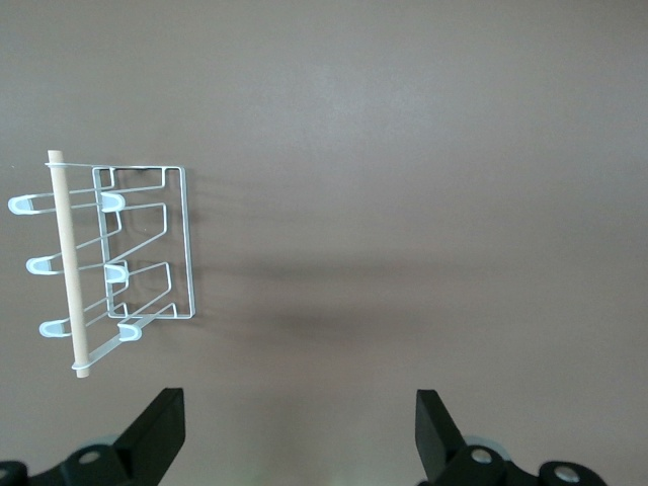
**Measure how far the surface at (130, 190) and the surface at (30, 87) are from each other. Use mm. Roughly is fine.**
Somewhere around 197 millimeters.

**What distance is there between the surface at (368, 90) and the surface at (50, 241) (mm)? Roughly is fine.**
roughly 519 millimeters

**Let me know the depth of the surface at (97, 163). Use mm. Roughly is fine.**
I'd estimate 561 millimeters.

**Estimate the distance from the camera to the surface at (30, 87). Use mm. Roughly is fine.**
It's about 545 millimeters away.

**Determine the distance from the surface at (140, 281) to the surface at (125, 25). Use mm. Roughly is fine.**
About 358 millimeters, straight-line.

**Check whether the distance from the camera to the surface at (368, 90) exceeds 1000 millimeters. Return a boolean.**
false

